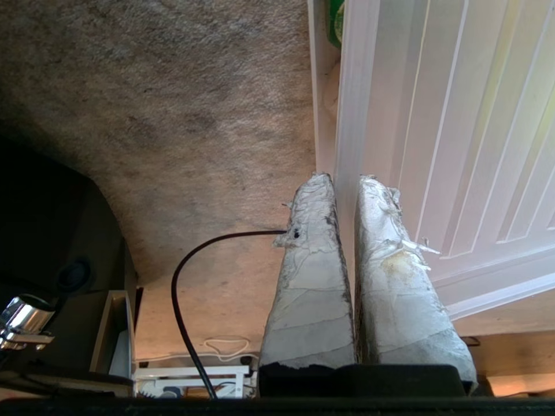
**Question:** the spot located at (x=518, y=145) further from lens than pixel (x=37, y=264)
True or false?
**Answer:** False.

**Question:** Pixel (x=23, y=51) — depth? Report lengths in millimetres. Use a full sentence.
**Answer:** Pixel (x=23, y=51) is at a depth of 302 mm.

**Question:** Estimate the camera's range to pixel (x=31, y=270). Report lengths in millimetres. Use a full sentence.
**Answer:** The depth of pixel (x=31, y=270) is 298 mm.

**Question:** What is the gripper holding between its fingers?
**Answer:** Nothing

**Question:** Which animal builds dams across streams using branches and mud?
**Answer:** The beaver builds dams across streams using branches and mud.

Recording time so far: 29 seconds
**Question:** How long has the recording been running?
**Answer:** The recording has been running for 29 seconds.

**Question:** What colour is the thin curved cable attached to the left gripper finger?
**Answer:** The cable is black.

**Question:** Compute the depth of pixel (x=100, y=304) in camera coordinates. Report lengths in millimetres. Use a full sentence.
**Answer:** Looking through the camera, pixel (x=100, y=304) is about 435 mm away.

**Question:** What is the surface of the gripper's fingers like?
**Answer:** The fingers look wrinkled and rough, as if wrapped in worn tape.

